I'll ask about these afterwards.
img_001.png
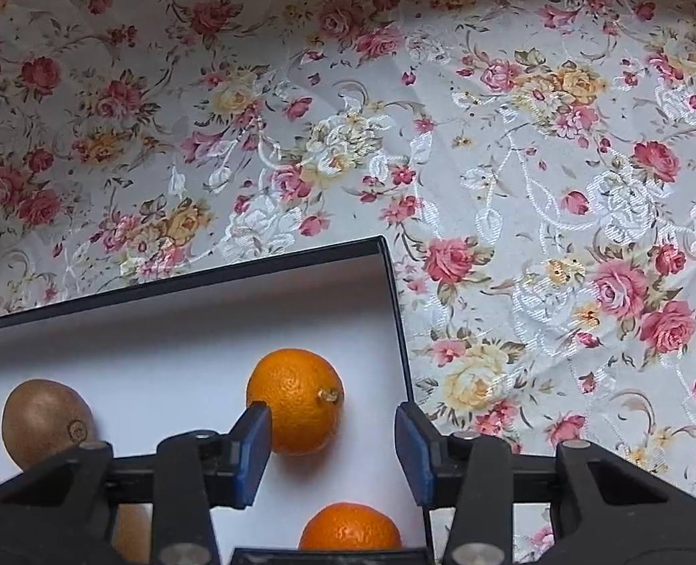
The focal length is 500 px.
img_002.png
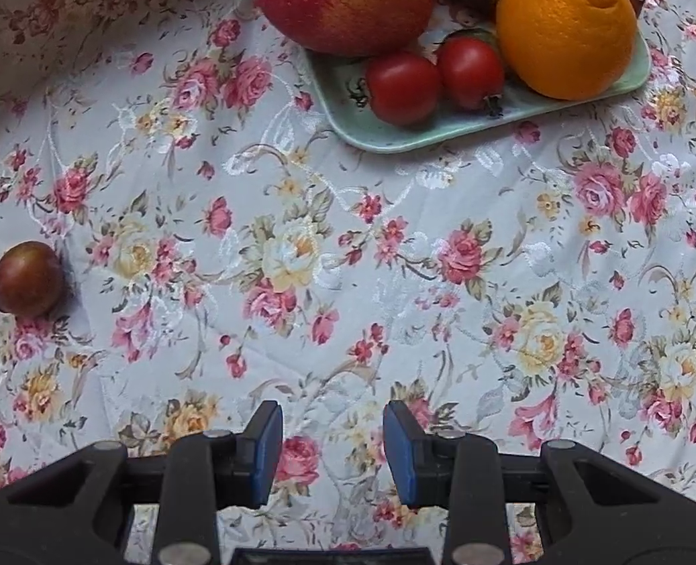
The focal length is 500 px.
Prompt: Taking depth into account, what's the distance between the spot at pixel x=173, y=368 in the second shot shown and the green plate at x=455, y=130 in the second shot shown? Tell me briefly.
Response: Close to 6.4 in.

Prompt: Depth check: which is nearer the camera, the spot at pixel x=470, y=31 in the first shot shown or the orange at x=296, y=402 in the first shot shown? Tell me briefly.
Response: The orange at x=296, y=402 in the first shot shown, by the look of it.

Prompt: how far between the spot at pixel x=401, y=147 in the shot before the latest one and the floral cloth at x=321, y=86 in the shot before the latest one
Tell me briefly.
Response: About 2.6 in apart.

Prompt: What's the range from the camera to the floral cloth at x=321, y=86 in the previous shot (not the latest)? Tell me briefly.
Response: That's 10.5 in.

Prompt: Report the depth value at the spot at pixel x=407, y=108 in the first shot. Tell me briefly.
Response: Around 9.8 in.

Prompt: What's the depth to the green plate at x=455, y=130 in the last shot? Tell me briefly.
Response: It's 8.2 in away.

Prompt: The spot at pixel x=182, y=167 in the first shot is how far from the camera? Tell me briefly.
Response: I'd estimate 10.8 in.

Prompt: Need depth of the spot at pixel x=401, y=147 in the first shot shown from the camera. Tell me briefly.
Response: Around 9.5 in.

